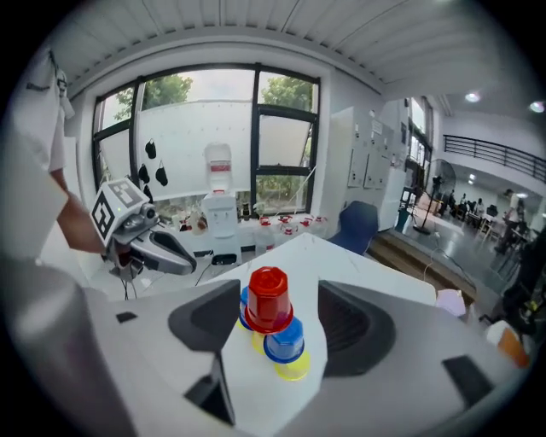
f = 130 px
From the camera's point of view, which is nearer: the red cup seen at 269,299 or the surface at 179,212?
A: the red cup seen at 269,299
B: the surface at 179,212
Answer: A
What's the camera depth reading for the surface at 301,251?
A: 0.58 m
B: 0.87 m
Answer: A
the depth at the surface at 268,247?
A: 9.69 m
B: 2.83 m
C: 5.24 m
D: 1.53 m
Answer: D
The surface at 191,178 and the red cup seen at 269,299: distance?
A: 3.10 m
B: 4.96 m
C: 1.93 m
D: 7.93 m
Answer: C
